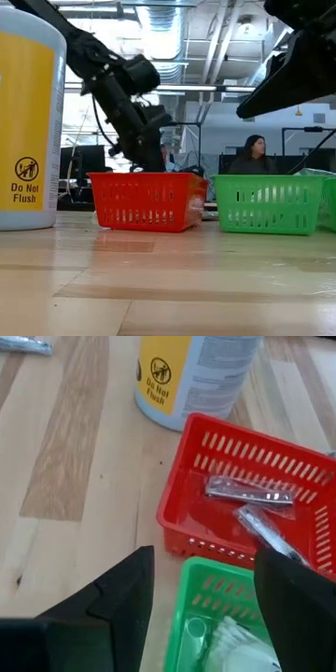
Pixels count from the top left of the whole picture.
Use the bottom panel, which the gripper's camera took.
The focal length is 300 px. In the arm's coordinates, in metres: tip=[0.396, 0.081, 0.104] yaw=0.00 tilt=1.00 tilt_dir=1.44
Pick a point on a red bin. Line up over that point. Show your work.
Red bin: pixel (185, 518)
Where the gripper would land: (173, 607)
Offset right in the picture ~ 0.020 m
Offset up in the picture ~ 0.090 m
Picture right, in the arm's axes = (cos(yaw), sin(yaw)) = (cos(0.00), sin(0.00)) = (1.000, 0.000)
Picture up, in the arm's axes = (-sin(yaw), cos(yaw)) = (0.000, 1.000)
Move = offset right * picture right + offset up * picture up = 0.020 * (1.000, 0.000) + 0.090 * (0.000, 1.000) = (0.020, 0.090) m
Goal = tip + move = (0.396, 0.081) + (0.020, 0.090) = (0.416, 0.171) m
Distance to move = sqrt(0.020**2 + 0.090**2) = 0.092 m
Lined up to begin with (within 0.02 m)? 0.092 >= 0.02, so no
